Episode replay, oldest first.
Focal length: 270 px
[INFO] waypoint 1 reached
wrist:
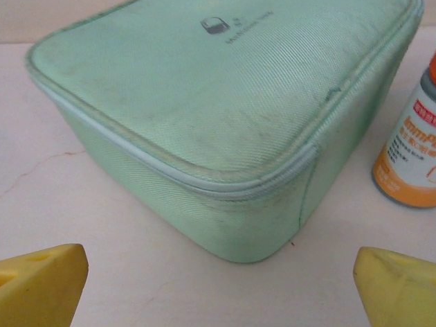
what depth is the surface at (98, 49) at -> approx. 19.4 cm
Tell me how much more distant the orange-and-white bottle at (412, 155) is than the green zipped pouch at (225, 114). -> approx. 3.2 cm
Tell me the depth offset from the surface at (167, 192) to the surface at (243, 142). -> approx. -2.6 cm
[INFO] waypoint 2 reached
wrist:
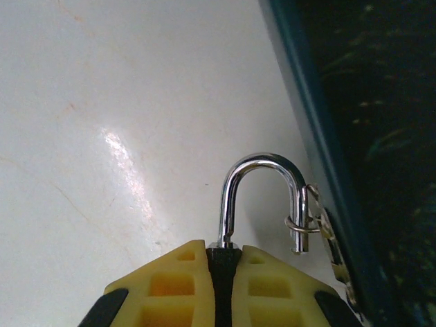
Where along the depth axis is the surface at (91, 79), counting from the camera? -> approx. 13.3 cm
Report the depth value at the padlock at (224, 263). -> approx. 7.9 cm
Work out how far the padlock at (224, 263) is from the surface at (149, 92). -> approx. 8.5 cm
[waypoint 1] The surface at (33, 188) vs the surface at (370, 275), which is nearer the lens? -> the surface at (370, 275)
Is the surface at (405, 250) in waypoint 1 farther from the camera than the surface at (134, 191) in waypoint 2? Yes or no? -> yes
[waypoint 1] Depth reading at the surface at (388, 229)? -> approx. 18.3 cm
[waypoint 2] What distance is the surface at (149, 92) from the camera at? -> approx. 12.6 cm
